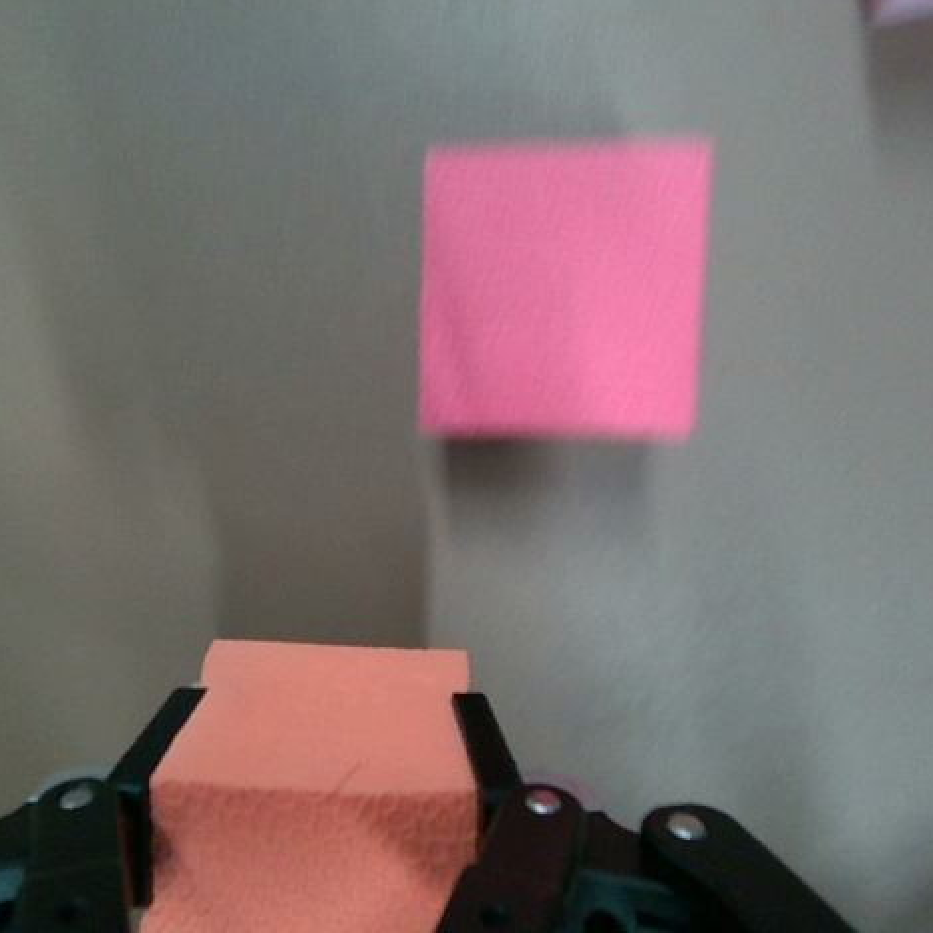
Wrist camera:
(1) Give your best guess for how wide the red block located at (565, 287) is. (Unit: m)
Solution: 0.059 meters
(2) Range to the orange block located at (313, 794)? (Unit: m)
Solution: 0.120 meters
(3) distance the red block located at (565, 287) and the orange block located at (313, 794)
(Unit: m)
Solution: 0.111 meters
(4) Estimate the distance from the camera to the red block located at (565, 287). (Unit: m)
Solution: 0.163 meters
